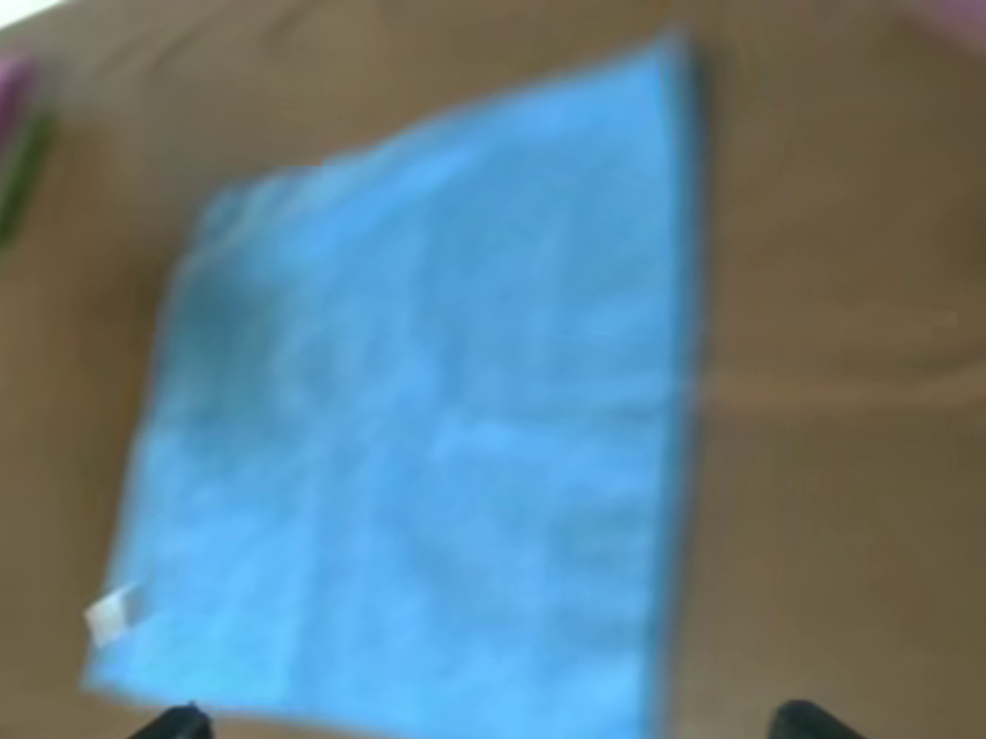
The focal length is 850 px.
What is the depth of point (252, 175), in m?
0.481
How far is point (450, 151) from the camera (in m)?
0.407
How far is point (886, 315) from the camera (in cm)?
28.7
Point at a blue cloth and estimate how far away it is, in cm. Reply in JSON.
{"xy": [398, 548], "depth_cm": 36.4}
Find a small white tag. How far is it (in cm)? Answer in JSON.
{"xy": [110, 613], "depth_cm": 45.2}
